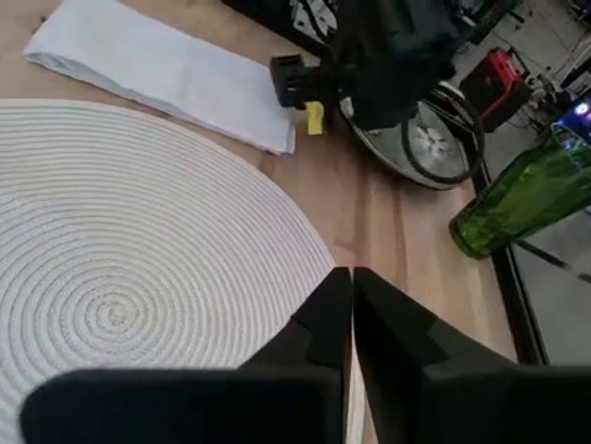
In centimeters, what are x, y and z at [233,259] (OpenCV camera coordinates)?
(-4.6, 2.8, 30.1)

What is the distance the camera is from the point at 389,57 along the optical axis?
11.65 inches

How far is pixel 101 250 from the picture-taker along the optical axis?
0.26m

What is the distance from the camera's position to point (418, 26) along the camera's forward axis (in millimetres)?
296

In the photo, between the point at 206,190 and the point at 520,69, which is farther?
the point at 520,69

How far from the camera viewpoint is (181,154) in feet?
1.13

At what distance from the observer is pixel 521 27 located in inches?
163.39

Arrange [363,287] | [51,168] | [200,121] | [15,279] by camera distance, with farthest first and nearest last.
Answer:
[200,121] → [51,168] → [15,279] → [363,287]

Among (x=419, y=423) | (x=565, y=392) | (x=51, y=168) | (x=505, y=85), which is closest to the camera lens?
(x=565, y=392)

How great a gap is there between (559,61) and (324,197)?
4828 millimetres

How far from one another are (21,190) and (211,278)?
132 millimetres

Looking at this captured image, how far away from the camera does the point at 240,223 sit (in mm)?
329

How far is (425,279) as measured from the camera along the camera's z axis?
1.340 ft

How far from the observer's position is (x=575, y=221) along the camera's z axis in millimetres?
2832

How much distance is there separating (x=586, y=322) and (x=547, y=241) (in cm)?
54.4

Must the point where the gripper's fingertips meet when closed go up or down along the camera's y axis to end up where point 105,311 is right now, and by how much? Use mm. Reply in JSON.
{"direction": "down", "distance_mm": 34}

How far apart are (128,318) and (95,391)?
0.748ft

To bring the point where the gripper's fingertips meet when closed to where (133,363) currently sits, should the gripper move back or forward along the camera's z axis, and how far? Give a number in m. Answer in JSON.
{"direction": "forward", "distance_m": 0.121}

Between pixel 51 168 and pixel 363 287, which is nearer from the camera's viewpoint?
pixel 363 287

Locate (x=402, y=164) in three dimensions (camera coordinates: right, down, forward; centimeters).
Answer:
(12.3, -6.6, 45.7)

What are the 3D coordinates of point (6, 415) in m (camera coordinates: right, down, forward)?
(-0.141, 0.094, 0.200)

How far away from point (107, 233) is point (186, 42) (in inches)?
10.00

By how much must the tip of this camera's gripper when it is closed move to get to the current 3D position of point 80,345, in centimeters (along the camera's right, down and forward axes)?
(-13.3, 4.9, 11.4)

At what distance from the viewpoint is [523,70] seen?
2703 mm

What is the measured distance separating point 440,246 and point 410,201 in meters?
0.06

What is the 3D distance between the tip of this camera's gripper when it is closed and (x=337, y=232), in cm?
27.9
